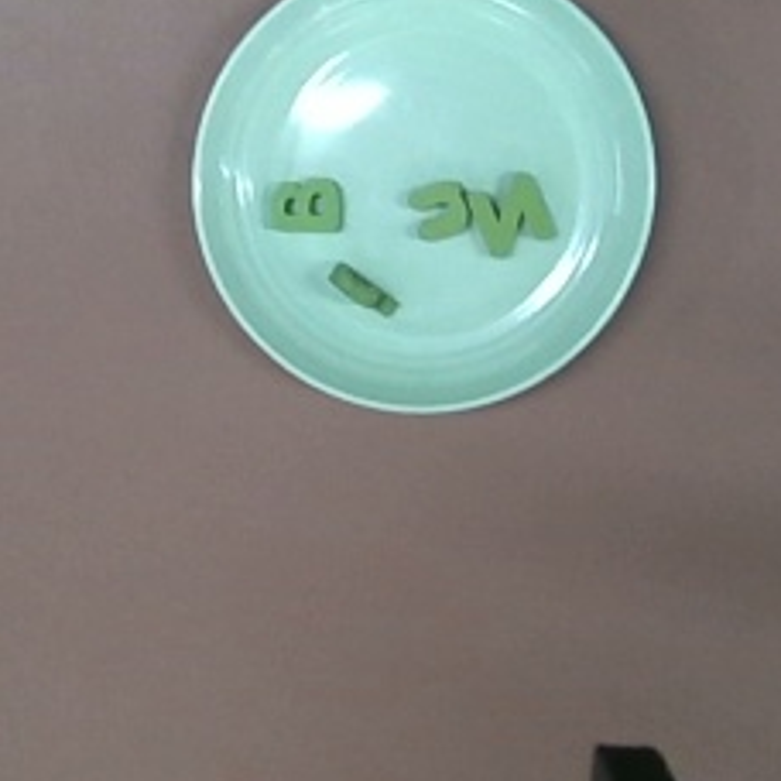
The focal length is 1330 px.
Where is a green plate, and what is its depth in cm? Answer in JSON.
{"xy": [433, 73], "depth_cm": 59.1}
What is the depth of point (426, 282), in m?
0.60
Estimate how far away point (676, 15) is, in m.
0.58
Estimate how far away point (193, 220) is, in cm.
61.8
